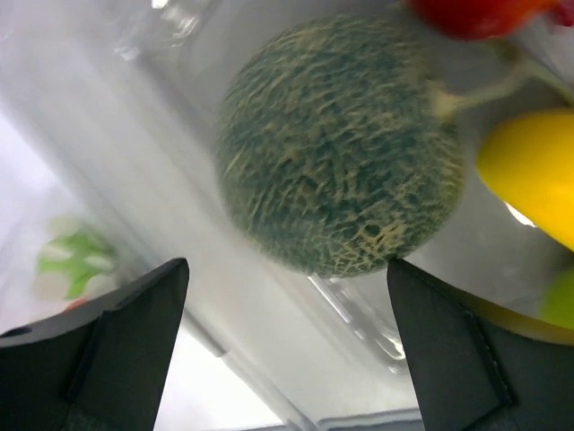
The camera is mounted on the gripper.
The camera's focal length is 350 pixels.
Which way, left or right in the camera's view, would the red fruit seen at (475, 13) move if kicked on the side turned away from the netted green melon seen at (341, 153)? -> left
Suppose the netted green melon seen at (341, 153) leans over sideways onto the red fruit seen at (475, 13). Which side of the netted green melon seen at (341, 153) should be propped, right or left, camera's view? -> right
